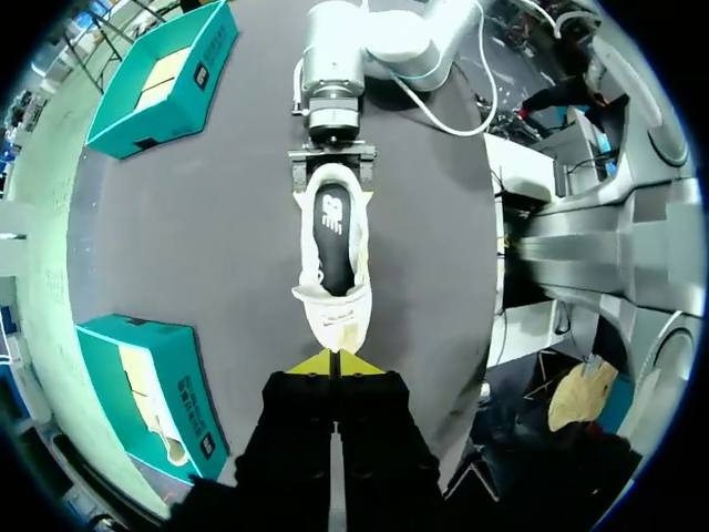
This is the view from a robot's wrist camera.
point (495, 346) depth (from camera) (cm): 65.4
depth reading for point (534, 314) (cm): 66.3
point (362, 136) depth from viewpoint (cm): 38.9
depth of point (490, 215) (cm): 41.0
